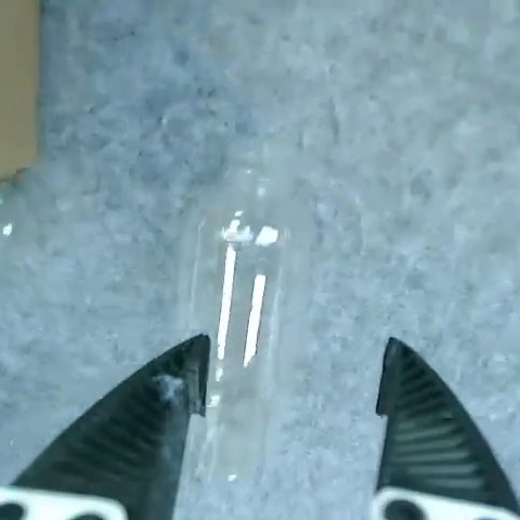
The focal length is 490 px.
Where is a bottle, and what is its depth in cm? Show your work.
Pixel: (245, 287)
Endpoints: (179, 315), (304, 323)
Apparent size = √((304 − 179)² + (323 − 315)²) = 125 px
Actual size ≈ 4.9 cm
Depth = focal length × actual size ÷ apparent size = 490 × 4.9 ÷ 125 = 19.2 cm
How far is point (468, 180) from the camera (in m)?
0.173
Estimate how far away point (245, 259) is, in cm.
18.1
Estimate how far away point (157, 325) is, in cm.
18.9
